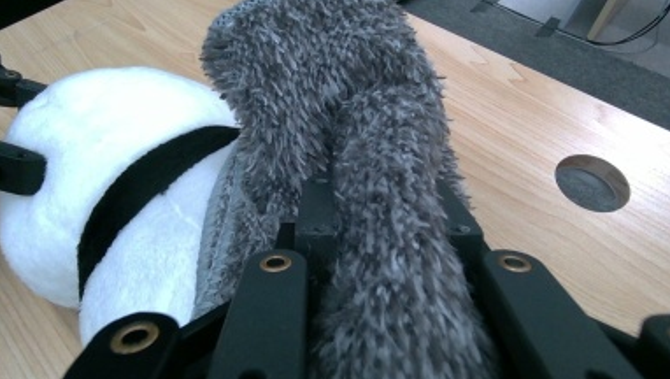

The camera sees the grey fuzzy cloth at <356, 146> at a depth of 0.091 meters.
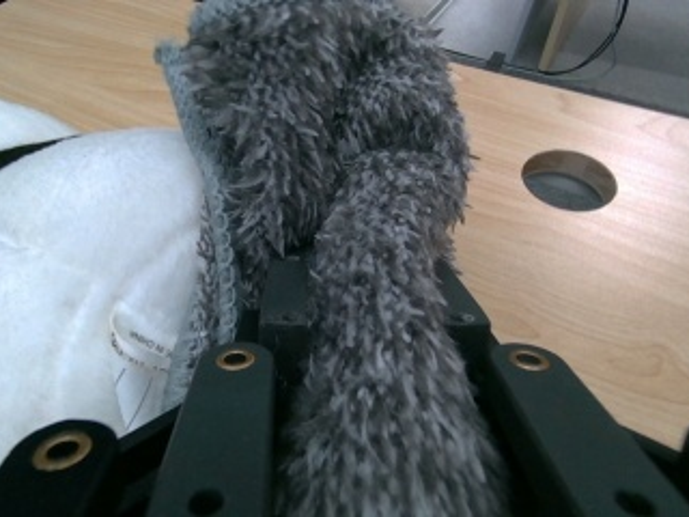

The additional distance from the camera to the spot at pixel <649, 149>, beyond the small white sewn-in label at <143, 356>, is 0.197 meters.
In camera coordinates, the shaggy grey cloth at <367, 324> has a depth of 0.074 meters.
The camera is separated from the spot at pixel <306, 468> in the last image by 0.062 meters.
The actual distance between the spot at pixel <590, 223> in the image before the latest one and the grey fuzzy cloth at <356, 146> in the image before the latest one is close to 0.235 meters.
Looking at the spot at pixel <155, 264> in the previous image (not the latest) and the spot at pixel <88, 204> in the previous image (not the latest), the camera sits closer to the spot at pixel <155, 264> in the previous image (not the latest).
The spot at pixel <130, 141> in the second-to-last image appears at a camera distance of 0.170 meters.
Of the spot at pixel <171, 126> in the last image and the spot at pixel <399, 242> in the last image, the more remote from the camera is the spot at pixel <171, 126> in the last image.
